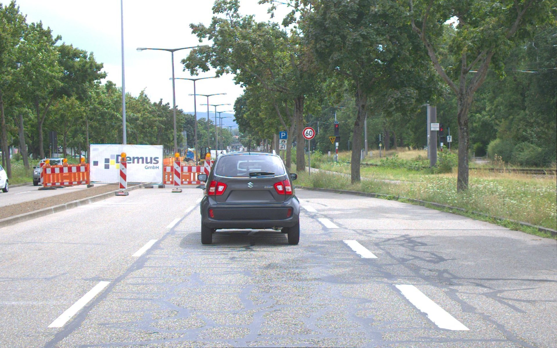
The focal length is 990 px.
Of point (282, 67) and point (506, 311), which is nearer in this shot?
point (506, 311)

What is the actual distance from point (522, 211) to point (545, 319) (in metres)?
13.0

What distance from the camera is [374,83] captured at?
41127 mm

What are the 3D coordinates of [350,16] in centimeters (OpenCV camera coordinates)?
(298, -613, 3985)

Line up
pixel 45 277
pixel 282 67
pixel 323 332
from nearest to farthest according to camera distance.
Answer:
pixel 323 332 → pixel 45 277 → pixel 282 67

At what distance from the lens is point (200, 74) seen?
171 feet

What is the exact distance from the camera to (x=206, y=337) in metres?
8.41

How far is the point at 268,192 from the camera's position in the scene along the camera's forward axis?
1560 cm

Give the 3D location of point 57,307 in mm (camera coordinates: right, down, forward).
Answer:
(-2160, 1344, 9788)

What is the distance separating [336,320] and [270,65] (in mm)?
44393

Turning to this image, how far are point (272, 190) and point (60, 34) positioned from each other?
185ft

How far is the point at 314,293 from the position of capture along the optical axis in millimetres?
10963

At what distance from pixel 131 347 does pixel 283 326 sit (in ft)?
4.98

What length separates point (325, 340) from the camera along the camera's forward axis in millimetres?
8222

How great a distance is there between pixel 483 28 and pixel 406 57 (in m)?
8.73

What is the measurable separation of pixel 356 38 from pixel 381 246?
22.8 meters

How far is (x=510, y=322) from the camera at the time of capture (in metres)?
9.20

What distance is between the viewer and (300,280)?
12069 millimetres

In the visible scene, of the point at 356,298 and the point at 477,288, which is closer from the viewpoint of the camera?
the point at 356,298

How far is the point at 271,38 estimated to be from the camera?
163 ft

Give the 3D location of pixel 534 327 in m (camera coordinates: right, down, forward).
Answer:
(2.32, 1.41, 8.95)

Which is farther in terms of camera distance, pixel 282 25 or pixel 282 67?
pixel 282 67

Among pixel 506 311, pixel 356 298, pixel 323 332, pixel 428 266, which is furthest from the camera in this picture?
pixel 428 266
